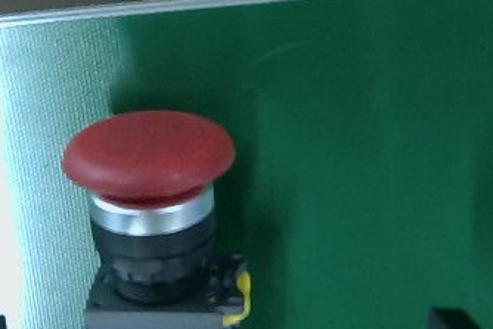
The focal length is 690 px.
Estimate depth: the red button. Measure in m. Roughly is fine.
0.15
I'd like the real length of the red button, please. Measure in m. Roughly is fine.
0.04
